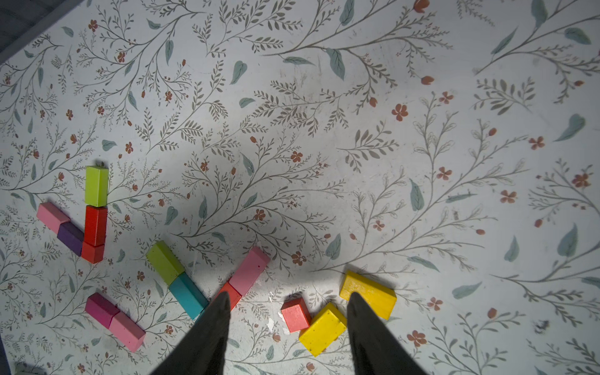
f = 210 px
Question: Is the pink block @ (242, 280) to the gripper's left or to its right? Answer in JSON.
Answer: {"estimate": "left"}

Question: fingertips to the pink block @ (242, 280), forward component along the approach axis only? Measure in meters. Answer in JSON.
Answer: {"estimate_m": 0.141}

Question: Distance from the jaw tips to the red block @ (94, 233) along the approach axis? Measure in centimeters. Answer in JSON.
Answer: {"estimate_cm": 21.7}

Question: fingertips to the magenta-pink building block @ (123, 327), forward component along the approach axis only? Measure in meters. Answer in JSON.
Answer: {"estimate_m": 0.151}

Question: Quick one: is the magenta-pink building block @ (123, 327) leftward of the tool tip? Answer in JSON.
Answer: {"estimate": true}

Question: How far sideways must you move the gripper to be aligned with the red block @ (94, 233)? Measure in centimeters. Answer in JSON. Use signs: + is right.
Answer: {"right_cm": -33.3}

